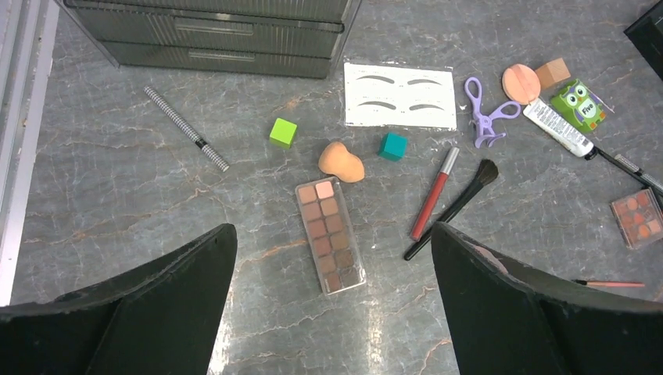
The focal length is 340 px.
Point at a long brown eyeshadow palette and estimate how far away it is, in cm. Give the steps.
Location: (342, 273)
Endpoints: (315, 181), (346, 289)
Apparent size = sqrt((346 - 315)**2 + (289 - 181)**2) = 112 px
Actual size ~ 12.8 cm
Distance from the camera = focal length * actual size / apparent size = 340 * 12.8 / 112 = 38.9 cm
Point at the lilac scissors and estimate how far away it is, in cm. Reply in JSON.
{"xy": [482, 121], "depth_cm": 44.0}
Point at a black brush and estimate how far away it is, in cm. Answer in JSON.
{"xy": [486, 175], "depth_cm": 43.8}
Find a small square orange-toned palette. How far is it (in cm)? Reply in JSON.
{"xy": [636, 210], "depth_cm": 48.0}
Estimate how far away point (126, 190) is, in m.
0.36
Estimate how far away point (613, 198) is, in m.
0.48
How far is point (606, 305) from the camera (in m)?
0.06
